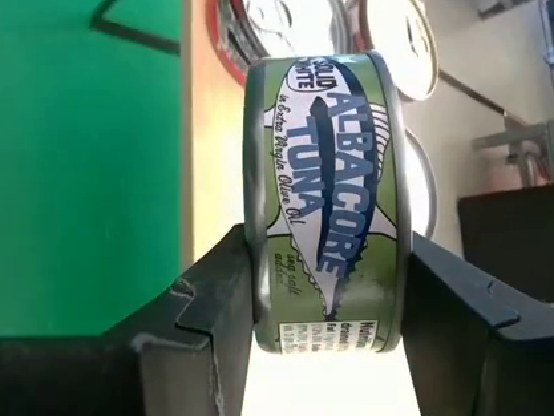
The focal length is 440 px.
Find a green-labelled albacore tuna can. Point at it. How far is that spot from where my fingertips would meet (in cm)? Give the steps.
Where the fingertips would meet: pixel (331, 247), depth ≈ 10.9 cm
Green-labelled albacore tuna can: pixel (324, 185), depth ≈ 8.8 cm
Ahead = object depth − fingertip depth = 8.8 − 10.9 = -2.1 cm
Right of the fingertips ≈ -0.3 cm
Down from the fingertips ≈ -1.6 cm
Straight-line distance = √(ahead² + right² + down²) = √((-2.1)² + (-0.3)² + (-1.6)²) = 2.7 cm
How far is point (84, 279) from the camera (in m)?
0.304
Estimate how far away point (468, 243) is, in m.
2.423
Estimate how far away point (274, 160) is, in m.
0.089
